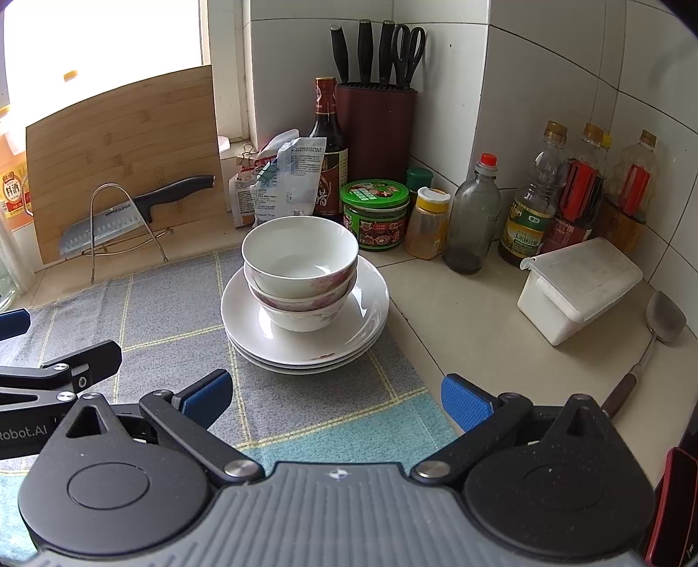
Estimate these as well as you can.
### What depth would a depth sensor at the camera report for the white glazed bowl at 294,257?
0.338m

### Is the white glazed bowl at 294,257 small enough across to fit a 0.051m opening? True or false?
false

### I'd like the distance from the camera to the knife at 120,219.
0.406m

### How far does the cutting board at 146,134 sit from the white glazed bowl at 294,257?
0.323m

